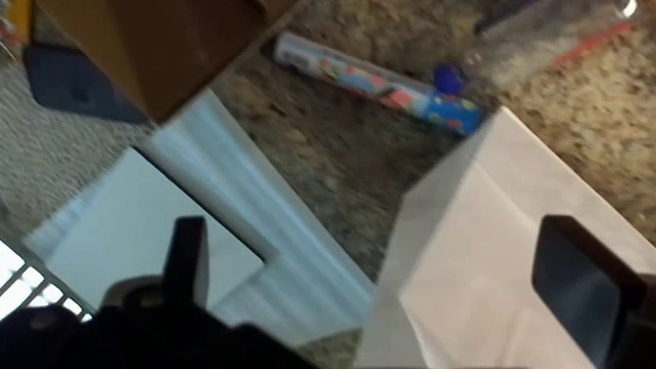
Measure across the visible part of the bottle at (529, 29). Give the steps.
Physical size ≈ 6.9 cm
Opposite edges: (515, 4), (550, 66)
Size in the image = sqrt((550 - 515)^2 + (66 - 4)^2) = 71 px
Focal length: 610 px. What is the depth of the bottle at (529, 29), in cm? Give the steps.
Depth = focal length * physical size / size in the image = 610 * 6.9 / 71 = 59.3 cm
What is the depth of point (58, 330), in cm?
10.4
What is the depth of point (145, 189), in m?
0.716
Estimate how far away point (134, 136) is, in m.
0.688
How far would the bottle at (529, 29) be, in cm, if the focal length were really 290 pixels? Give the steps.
Depth = focal length * physical size / size in the image = 290 * 6.9 / 71 = 28.2 cm
